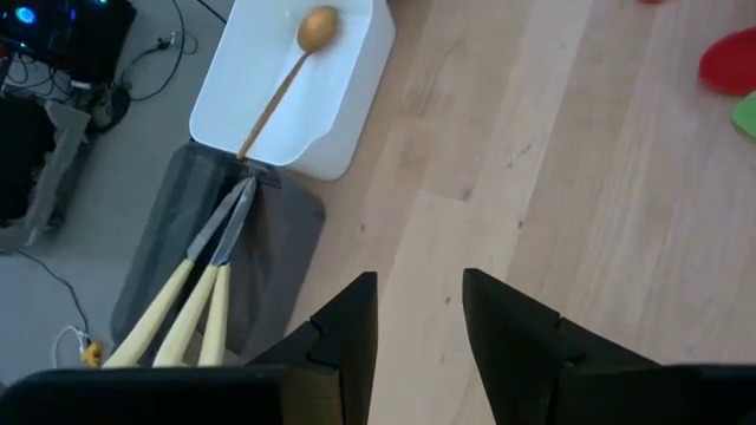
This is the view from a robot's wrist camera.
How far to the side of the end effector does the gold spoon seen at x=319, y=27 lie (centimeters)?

left: 7.5

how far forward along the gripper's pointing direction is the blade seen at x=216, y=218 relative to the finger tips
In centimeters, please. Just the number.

25.7

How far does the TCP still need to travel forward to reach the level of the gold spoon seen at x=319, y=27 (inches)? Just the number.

13.3

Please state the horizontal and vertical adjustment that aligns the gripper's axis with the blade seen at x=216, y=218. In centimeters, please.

left: 17.4, down: 7.6

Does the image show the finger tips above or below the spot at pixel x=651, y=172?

below

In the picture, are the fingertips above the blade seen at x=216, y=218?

no

